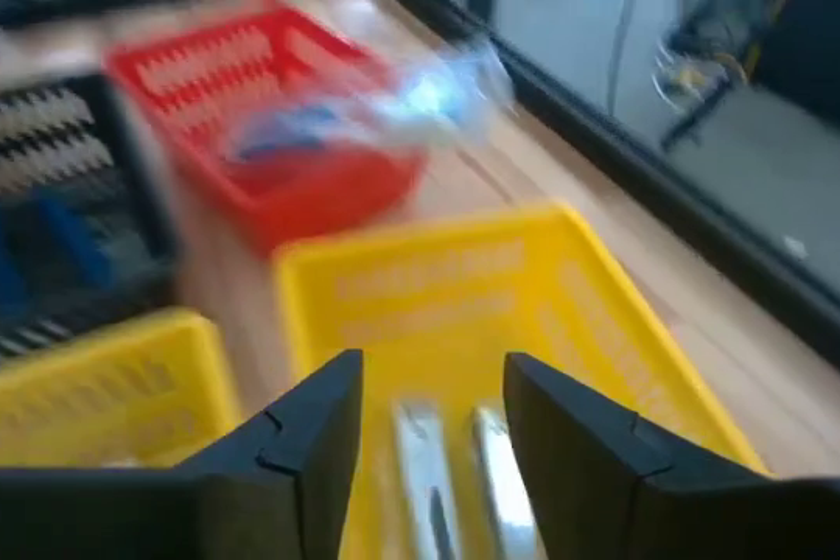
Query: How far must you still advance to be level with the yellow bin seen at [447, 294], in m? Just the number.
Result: 0.094
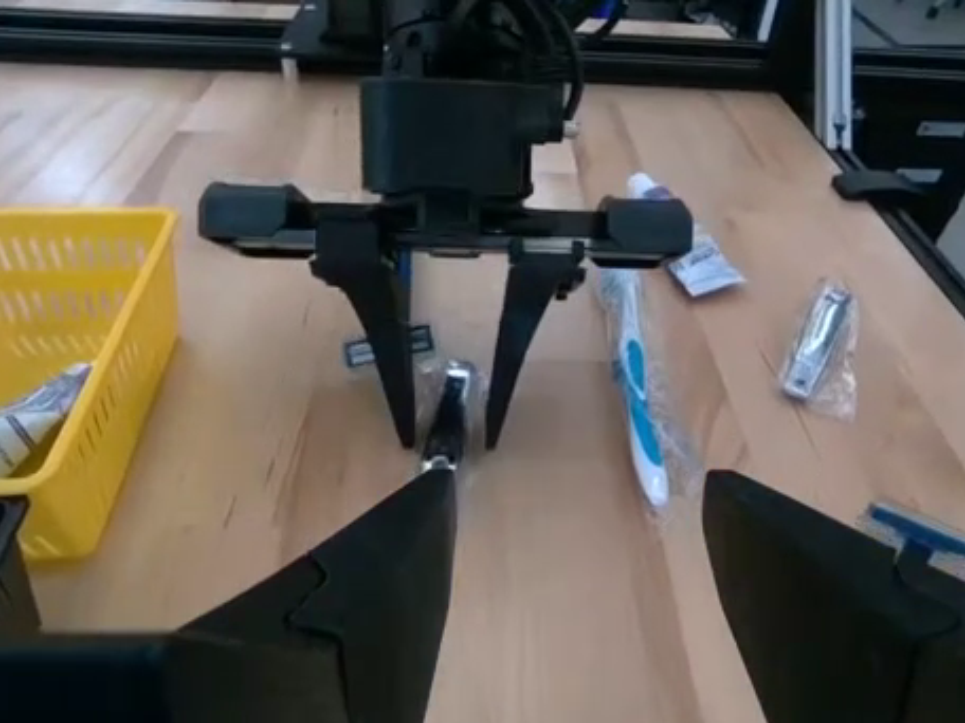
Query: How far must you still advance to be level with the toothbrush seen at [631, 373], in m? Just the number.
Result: 0.192
